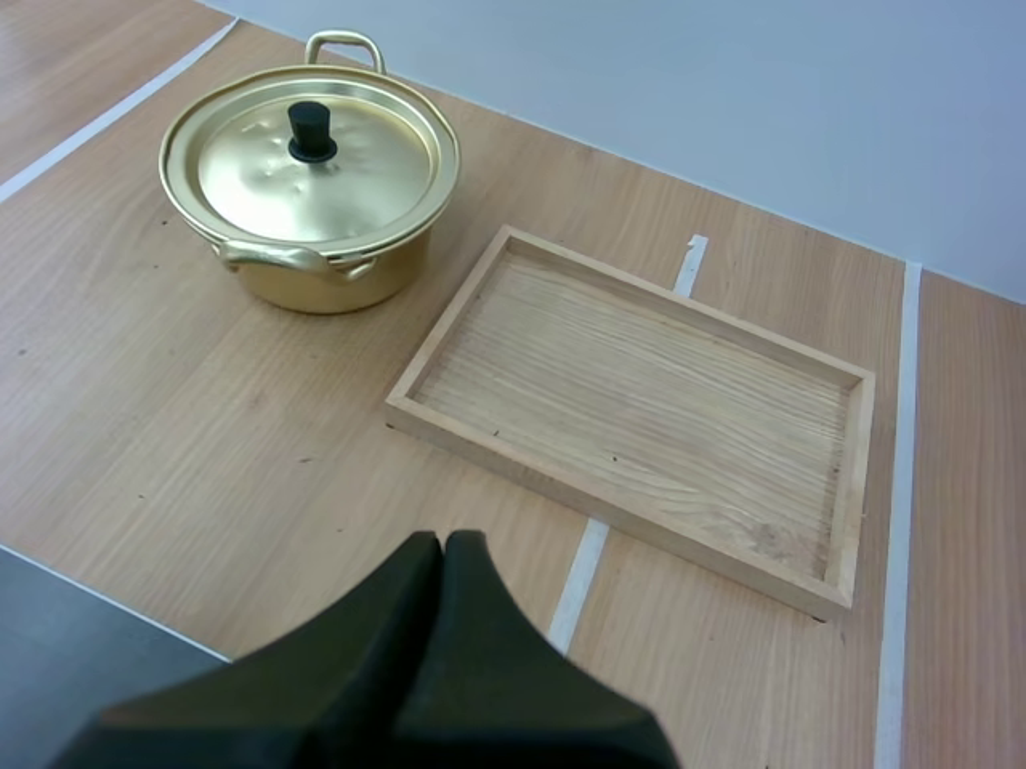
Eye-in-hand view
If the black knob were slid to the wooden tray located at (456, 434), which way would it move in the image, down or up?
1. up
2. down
2
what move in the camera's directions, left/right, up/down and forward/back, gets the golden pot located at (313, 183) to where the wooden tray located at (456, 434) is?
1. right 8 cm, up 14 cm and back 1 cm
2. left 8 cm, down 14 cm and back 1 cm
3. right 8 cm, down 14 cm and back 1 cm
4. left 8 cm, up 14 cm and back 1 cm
3
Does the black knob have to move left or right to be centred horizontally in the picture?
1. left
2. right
2
